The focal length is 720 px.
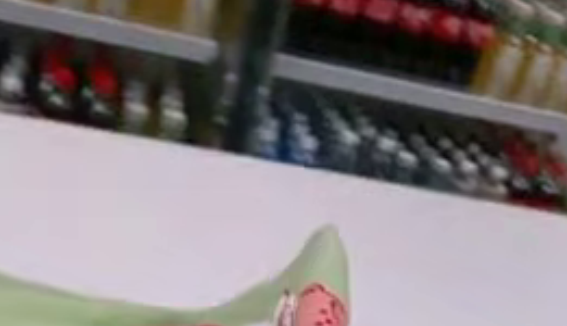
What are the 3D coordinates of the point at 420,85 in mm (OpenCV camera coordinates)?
(261, -144, 1396)

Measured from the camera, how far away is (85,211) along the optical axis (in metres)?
0.461

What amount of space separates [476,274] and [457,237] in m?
0.059

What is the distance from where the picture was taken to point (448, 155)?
1597 millimetres

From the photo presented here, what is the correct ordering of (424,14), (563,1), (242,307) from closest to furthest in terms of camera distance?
(242,307)
(424,14)
(563,1)

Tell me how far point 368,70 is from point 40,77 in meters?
0.607

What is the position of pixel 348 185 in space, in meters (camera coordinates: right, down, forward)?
(0.057, 0.021, 0.633)

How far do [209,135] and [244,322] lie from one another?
0.914 m

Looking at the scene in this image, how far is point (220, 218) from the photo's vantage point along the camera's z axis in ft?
1.667

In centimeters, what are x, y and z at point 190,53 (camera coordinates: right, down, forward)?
(-16.4, -18.8, 127.2)

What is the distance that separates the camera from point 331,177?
0.638 m

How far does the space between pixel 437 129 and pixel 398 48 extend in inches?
13.80

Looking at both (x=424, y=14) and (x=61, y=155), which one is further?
(x=424, y=14)

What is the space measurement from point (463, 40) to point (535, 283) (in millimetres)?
938

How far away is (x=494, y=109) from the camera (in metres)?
1.450

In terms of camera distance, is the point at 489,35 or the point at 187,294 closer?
the point at 187,294

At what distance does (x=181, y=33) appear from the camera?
1.274 metres

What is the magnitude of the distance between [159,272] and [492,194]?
4.001 ft

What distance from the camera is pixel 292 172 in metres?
0.624

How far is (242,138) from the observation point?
127.9 centimetres

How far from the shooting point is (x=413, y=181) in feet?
5.043

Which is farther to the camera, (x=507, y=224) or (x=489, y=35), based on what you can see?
(x=489, y=35)

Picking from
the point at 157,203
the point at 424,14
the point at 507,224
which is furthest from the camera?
the point at 424,14
